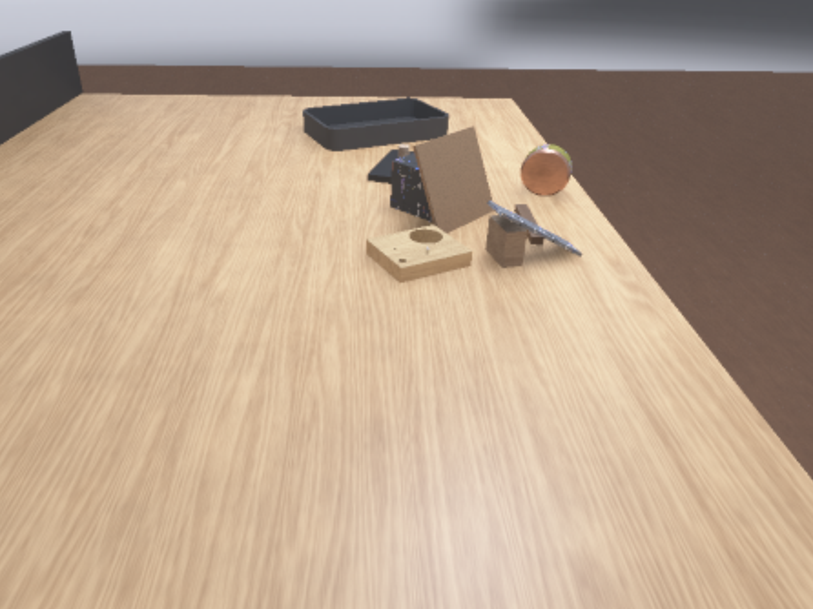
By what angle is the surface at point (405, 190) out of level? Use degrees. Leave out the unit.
90

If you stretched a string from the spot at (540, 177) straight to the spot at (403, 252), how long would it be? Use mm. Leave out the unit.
375

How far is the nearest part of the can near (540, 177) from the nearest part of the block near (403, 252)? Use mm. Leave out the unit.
259

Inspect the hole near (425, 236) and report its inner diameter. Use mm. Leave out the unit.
50

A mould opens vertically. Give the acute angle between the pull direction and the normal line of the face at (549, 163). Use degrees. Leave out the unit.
89

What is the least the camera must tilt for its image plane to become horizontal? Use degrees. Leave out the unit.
59

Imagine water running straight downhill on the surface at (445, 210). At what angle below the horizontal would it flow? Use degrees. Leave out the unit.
66

